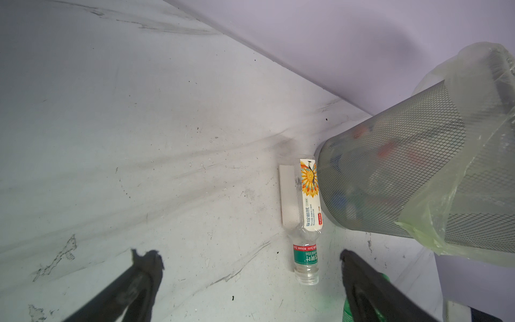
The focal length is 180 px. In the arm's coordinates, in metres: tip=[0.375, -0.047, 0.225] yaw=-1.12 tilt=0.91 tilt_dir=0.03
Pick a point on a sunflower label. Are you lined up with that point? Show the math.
Sunflower label: at (312, 210)
Where the gripper would land if lowered vertically: (189, 238)
Gap right in the picture ≈ 0.186 m
Gap up in the picture ≈ 0.039 m
Picture right, in the arm's axes = (cos(yaw), sin(yaw)) = (cos(-1.12), sin(-1.12)) = (0.436, -0.900)
Picture up, in the arm's axes = (-sin(yaw), cos(yaw)) = (0.900, 0.436)
Move = gap right × picture right + gap up × picture up = 0.186 × (0.436, -0.900) + 0.039 × (0.900, 0.436) = (0.116, -0.150) m
Target = tip + move = (0.375, -0.047) + (0.116, -0.150) = (0.491, -0.197) m
Distance to move = √(0.116² + (-0.150)²) = 0.190 m
Lined up (within 0.02 m)? 0.190 ≥ 0.02, so no
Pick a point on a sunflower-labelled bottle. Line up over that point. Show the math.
Sunflower-labelled bottle: at (304, 255)
Where the gripper would land if lowered vertically: (189, 238)
Gap right in the picture ≈ 0.182 m
Gap up in the picture ≈ -0.028 m
Picture right, in the arm's axes = (cos(yaw), sin(yaw)) = (cos(-1.12), sin(-1.12)) = (0.436, -0.900)
Picture up, in the arm's axes = (-sin(yaw), cos(yaw)) = (0.900, 0.436)
Move = gap right × picture right + gap up × picture up = 0.182 × (0.436, -0.900) + (-0.028) × (0.900, 0.436) = (0.054, -0.176) m
Target = tip + move = (0.375, -0.047) + (0.054, -0.176) = (0.429, -0.223) m
Distance to move = √(0.054² + (-0.176)²) = 0.184 m
Lined up before moving (within 0.02 m)? 0.184 ≥ 0.02, so no
